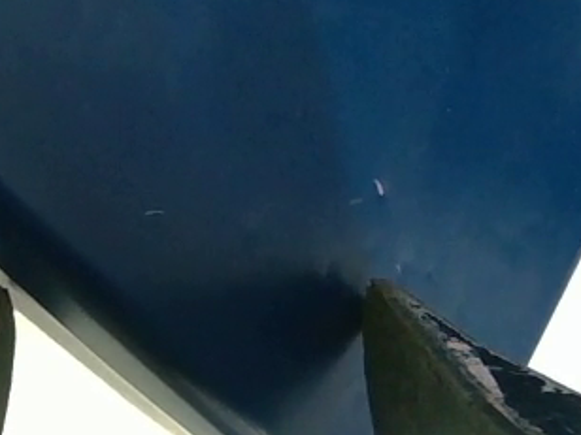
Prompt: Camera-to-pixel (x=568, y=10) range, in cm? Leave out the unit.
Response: 18.3

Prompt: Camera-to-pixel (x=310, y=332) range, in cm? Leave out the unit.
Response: 14.4

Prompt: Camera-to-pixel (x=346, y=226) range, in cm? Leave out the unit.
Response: 14.8

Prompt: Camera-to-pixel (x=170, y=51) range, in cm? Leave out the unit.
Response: 11.8

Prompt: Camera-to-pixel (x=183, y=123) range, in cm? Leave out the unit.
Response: 12.1

